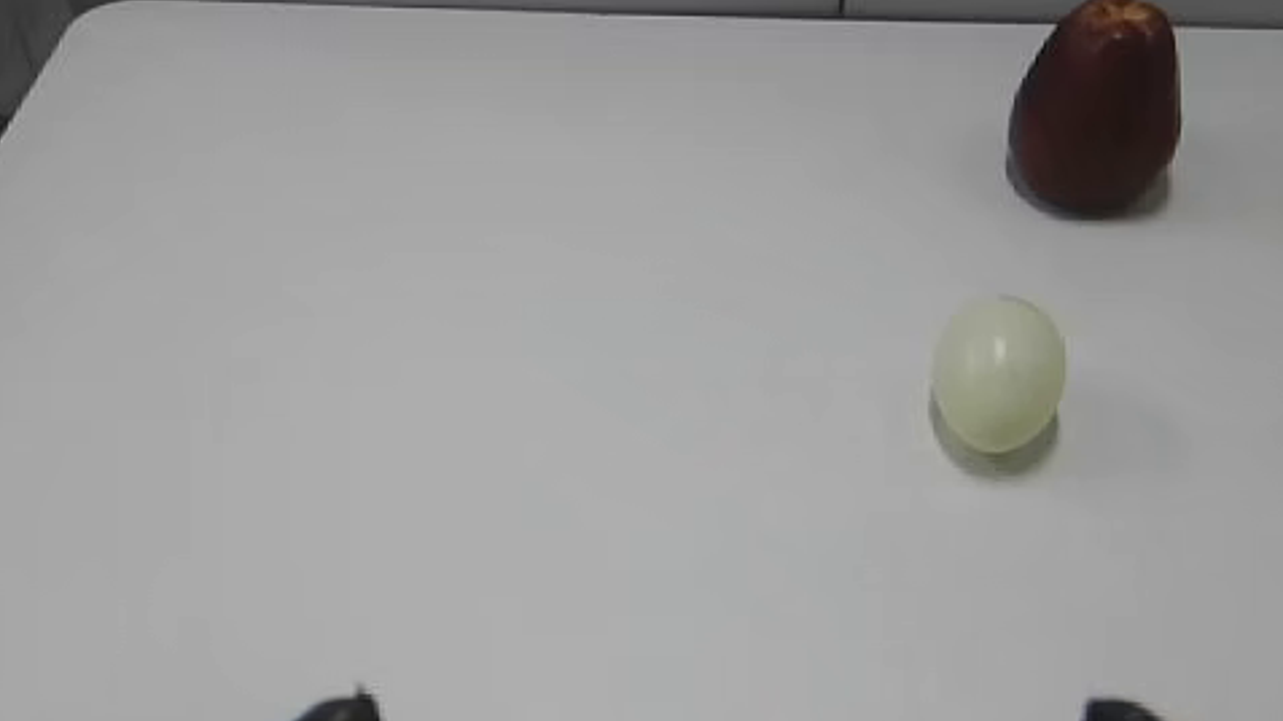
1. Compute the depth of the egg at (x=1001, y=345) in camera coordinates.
Somewhere near 46.4 cm.
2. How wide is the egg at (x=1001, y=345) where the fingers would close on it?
I'd say 4.5 cm.
